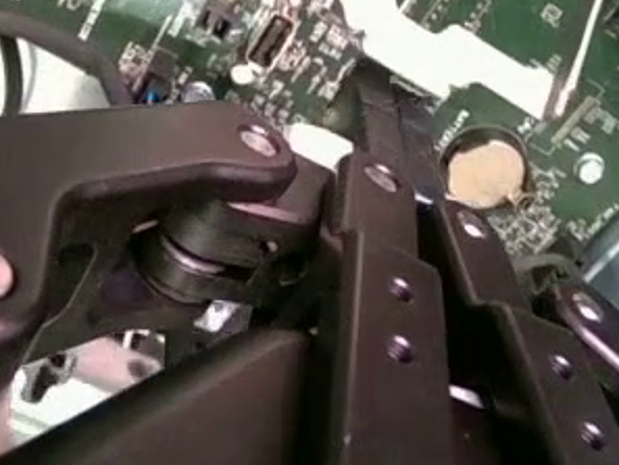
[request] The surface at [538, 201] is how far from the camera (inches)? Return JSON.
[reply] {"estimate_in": 8.6}
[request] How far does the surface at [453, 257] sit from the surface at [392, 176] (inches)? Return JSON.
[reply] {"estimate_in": 0.7}
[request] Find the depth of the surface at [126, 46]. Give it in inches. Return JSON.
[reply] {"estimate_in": 7.7}
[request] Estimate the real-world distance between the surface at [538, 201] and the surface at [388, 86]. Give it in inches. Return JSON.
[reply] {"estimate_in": 3.0}
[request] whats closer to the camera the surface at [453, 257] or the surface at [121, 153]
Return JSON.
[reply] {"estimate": "surface at [121, 153]"}
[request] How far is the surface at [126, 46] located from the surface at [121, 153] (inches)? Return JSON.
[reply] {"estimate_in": 4.2}
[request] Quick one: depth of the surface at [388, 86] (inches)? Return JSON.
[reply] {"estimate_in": 6.3}
